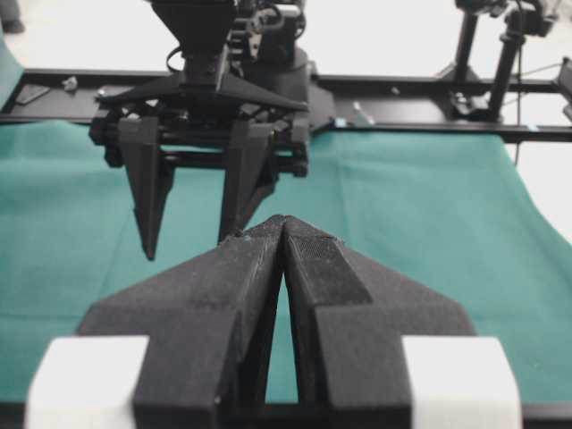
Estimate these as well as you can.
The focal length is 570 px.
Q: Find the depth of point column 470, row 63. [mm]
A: 845 mm
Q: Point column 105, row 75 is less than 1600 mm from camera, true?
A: Yes
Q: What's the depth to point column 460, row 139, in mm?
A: 689 mm
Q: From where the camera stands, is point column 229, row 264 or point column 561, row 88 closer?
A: Point column 229, row 264
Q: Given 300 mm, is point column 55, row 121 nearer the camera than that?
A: No
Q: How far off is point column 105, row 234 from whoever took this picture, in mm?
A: 537 mm
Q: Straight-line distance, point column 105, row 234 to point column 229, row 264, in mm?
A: 482 mm
